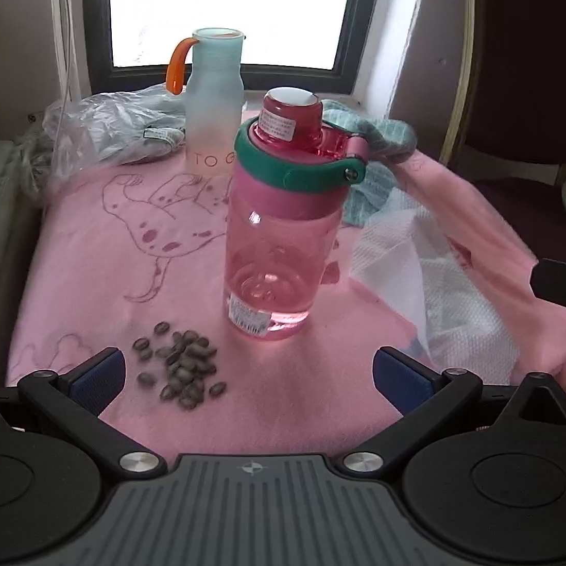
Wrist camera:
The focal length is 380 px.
Width-wise, the pink bottle at pixel (295, 169) comes in at 68 mm.
The camera sees the pink cloth at pixel (130, 248) at a depth of 352 mm.
